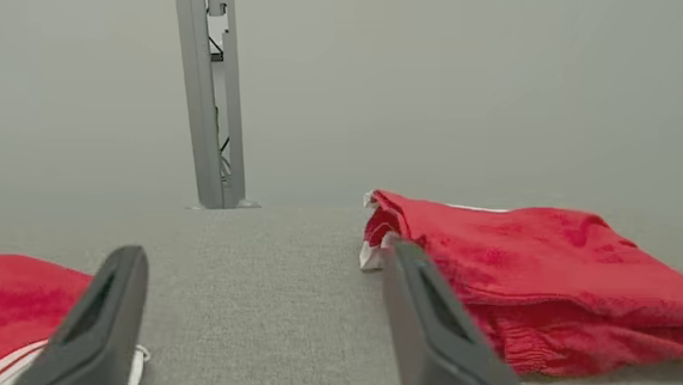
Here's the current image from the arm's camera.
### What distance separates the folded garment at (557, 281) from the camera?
30 centimeters

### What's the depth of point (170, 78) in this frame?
75 centimeters

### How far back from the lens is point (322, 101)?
79 centimeters

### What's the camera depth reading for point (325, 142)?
82 centimeters

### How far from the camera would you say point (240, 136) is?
80 centimeters

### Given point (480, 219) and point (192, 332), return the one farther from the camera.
Point (480, 219)

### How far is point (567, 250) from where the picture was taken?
38 centimeters

